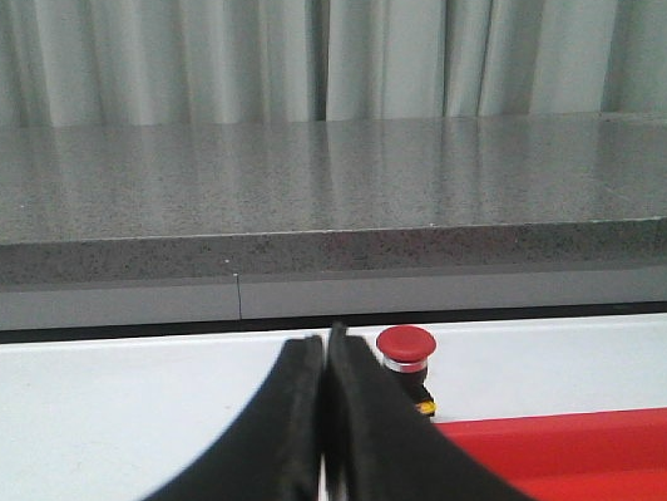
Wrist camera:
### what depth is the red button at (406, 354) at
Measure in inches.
15.4 in or so.

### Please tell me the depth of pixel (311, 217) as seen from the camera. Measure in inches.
Depth: 22.8 in.

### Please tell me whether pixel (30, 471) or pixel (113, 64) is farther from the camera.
I'd go with pixel (113, 64).

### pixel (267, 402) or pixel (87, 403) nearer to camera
pixel (267, 402)

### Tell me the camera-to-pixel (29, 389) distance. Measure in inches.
Pixel (29, 389) sits about 19.4 in away.

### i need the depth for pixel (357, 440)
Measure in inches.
I'd estimate 3.2 in.

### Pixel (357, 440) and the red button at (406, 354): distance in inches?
About 12.4 in apart.

